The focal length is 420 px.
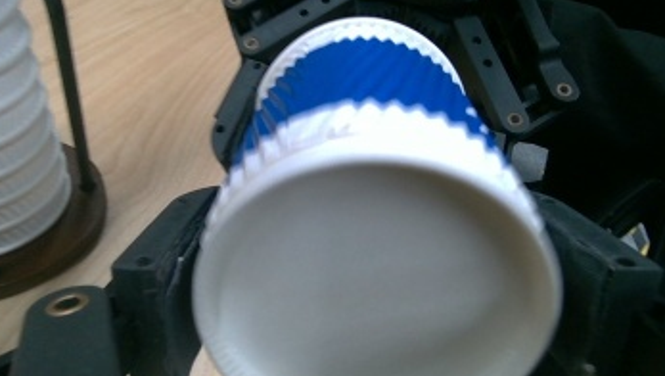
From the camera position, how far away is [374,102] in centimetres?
6.6

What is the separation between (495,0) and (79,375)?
0.547 feet

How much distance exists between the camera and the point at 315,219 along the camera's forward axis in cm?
6.2

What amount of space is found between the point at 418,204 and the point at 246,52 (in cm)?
10.3

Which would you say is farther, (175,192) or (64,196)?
(175,192)

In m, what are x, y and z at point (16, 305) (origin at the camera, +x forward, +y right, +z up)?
(0.182, -0.145, -0.054)

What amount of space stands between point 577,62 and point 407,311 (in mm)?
268

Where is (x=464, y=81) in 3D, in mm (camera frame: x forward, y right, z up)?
(151, 47, 38)

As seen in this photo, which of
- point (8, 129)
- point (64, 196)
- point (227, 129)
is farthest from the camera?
point (64, 196)

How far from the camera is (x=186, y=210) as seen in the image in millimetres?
85

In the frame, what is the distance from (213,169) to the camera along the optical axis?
275 millimetres

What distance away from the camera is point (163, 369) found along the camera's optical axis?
0.227 feet

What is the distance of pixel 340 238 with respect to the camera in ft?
0.209

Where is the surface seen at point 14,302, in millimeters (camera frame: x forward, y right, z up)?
(182, -146, -52)

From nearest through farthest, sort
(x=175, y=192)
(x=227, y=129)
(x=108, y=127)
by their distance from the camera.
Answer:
1. (x=227, y=129)
2. (x=175, y=192)
3. (x=108, y=127)

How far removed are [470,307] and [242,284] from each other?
38 millimetres

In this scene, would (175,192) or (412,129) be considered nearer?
(412,129)

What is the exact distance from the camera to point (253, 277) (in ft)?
0.217

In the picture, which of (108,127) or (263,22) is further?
(108,127)

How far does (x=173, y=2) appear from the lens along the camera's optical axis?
425 mm

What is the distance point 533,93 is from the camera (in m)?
0.146

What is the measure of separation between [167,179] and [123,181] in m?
0.026

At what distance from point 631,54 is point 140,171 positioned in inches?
12.42
